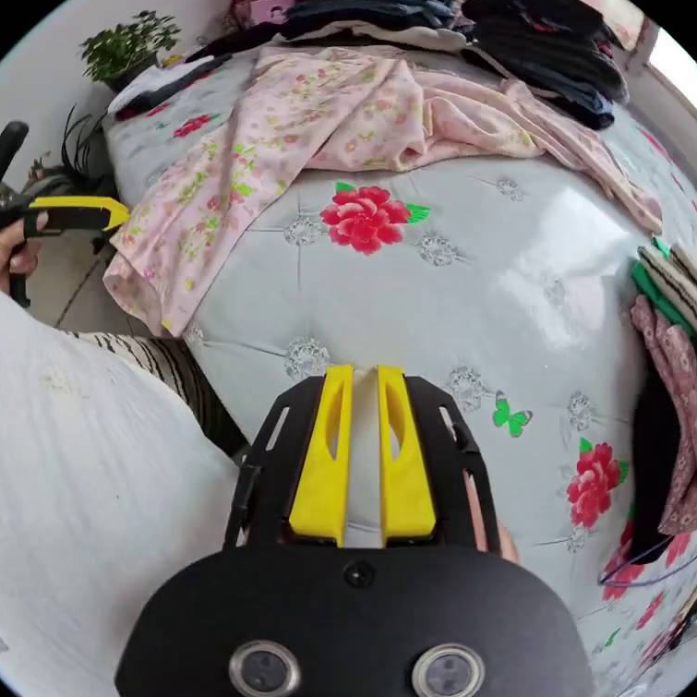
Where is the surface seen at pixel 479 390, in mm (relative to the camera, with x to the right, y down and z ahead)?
(99, 30, 178)

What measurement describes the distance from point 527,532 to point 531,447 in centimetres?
7.4

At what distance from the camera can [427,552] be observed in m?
0.043

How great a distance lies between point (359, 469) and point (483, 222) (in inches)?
9.47

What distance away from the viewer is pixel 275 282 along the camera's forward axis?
0.207 metres

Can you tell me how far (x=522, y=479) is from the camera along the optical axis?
0.160 m

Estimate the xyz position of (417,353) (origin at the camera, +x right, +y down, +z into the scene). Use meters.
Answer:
(0.051, 0.003, 0.187)

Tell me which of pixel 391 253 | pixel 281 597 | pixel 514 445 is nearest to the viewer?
pixel 281 597

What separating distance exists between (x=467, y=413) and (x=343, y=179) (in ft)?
0.795

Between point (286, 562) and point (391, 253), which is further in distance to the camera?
point (391, 253)

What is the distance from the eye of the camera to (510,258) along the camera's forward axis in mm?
203

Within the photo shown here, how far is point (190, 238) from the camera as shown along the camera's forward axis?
226 mm

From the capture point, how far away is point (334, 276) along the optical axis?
0.205 meters

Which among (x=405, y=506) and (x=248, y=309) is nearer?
(x=405, y=506)

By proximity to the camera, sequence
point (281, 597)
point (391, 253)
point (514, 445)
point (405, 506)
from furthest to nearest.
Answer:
point (391, 253) > point (514, 445) > point (405, 506) > point (281, 597)

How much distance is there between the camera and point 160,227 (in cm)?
23.5

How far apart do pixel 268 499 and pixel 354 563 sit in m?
0.030

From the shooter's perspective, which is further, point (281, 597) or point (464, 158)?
point (464, 158)

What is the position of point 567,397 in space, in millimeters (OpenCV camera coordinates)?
(189, 37, 173)

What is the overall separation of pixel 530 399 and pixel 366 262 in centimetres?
17.3

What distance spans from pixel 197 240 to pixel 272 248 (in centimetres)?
8.8

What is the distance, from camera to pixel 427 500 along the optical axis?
60mm

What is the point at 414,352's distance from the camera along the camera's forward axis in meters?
0.187
